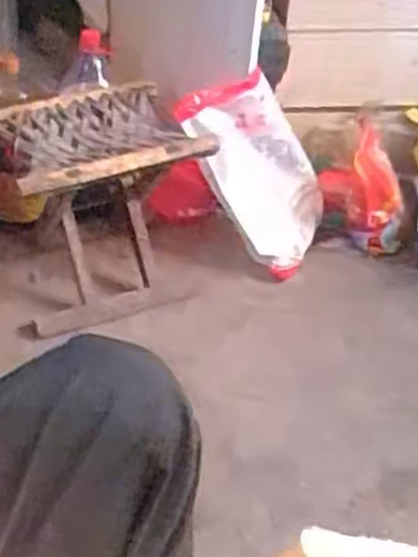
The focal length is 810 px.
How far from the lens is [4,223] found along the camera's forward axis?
4.109ft

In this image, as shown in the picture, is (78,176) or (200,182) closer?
(78,176)

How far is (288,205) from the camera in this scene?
1.275 metres

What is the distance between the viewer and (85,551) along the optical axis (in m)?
0.432

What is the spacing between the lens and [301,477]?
1.033 metres

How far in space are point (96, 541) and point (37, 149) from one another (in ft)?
2.429

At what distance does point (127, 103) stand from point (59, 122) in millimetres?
114

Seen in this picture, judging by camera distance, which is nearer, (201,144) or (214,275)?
(201,144)

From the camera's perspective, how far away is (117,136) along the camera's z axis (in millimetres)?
1105

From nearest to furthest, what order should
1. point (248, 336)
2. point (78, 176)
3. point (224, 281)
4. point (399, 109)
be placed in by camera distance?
point (78, 176) < point (248, 336) < point (224, 281) < point (399, 109)

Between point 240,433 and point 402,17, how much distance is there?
0.727 m

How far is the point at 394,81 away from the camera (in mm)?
1408

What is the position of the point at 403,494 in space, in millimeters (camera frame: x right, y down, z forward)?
(232, 262, 1023)

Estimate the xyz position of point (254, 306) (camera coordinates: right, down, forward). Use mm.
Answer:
(63, 39, 1182)

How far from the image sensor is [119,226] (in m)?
1.237

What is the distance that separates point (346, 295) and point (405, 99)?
431 mm

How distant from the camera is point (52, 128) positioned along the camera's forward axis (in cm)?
108.5

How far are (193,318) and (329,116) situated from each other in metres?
0.483

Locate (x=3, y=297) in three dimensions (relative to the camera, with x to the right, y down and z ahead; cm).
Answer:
(-31.9, 2.9, 122.8)

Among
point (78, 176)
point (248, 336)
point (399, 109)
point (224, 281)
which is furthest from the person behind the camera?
point (399, 109)

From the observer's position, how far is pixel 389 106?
4.710 ft

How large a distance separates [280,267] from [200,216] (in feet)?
0.526
